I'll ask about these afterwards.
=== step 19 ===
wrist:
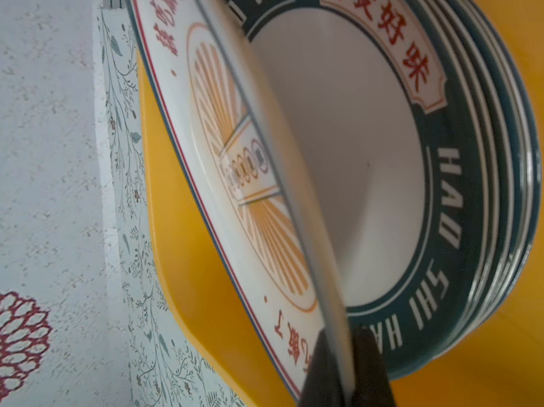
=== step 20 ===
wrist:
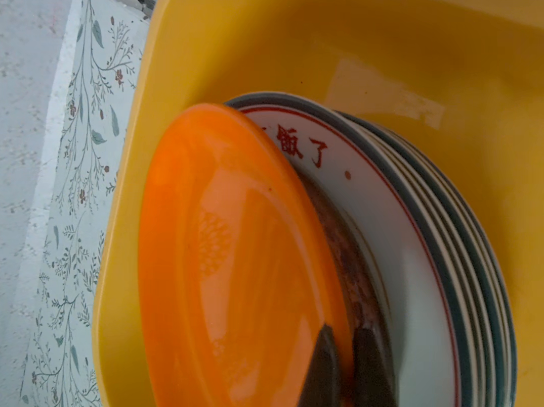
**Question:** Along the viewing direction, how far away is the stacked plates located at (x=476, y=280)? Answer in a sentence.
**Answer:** The stacked plates located at (x=476, y=280) have a depth from the camera of 101 millimetres.

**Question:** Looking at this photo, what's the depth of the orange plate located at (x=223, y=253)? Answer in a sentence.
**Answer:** The camera sees the orange plate located at (x=223, y=253) at a depth of 156 millimetres.

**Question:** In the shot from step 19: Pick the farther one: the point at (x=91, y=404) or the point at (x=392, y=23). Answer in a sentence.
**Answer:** When the point at (x=91, y=404) and the point at (x=392, y=23) are compared by camera distance, the farther is the point at (x=91, y=404).

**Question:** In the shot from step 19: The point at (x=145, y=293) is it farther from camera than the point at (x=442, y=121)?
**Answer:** Yes.

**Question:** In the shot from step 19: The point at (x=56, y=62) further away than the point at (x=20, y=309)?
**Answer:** No.

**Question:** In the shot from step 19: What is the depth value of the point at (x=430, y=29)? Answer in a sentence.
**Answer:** The distance from the camera to the point at (x=430, y=29) comes out to 77 millimetres.

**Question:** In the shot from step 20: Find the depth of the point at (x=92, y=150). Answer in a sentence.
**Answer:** The point at (x=92, y=150) lies at roughly 404 millimetres from the camera.

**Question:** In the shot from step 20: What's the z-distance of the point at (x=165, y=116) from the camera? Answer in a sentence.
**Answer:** From where the picture was taken, the point at (x=165, y=116) is about 183 millimetres away.

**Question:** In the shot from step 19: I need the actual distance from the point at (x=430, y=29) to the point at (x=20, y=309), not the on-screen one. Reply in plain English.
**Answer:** Straight-line distance, the point at (x=430, y=29) to the point at (x=20, y=309): 631 millimetres.

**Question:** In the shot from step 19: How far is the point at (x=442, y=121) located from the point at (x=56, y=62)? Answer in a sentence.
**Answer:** The real-world distance between the point at (x=442, y=121) and the point at (x=56, y=62) is approximately 523 millimetres.

